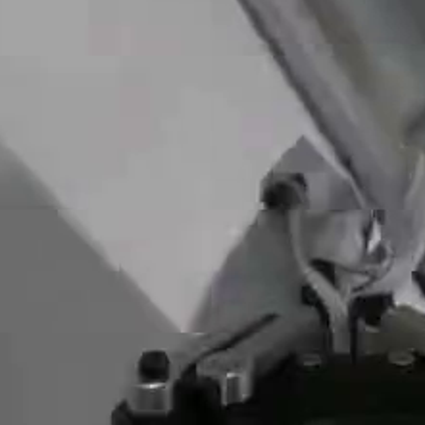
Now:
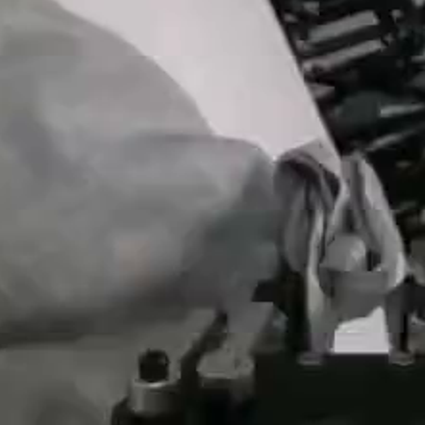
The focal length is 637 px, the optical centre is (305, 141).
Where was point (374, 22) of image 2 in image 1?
out of view
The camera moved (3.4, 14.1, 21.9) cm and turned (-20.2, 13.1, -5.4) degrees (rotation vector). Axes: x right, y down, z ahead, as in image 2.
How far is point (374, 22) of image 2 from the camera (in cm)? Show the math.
Match in image 1: out of view, so can't triangulate
Estimated depth: about 127.1 cm
